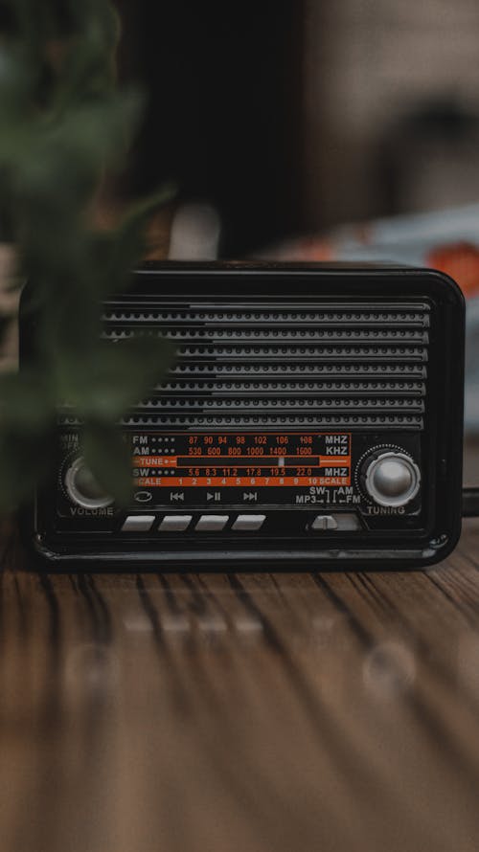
the vintage radio at column 276, row 425 estimated length: 18.5 centimeters
real length of the button row: 5.7 centimeters
